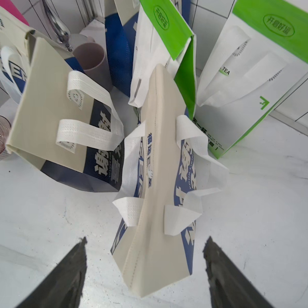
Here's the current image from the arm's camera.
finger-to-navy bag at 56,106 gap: 17.6cm
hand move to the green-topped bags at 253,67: Right: 14.2cm / up: 8.2cm / forward: 19.3cm
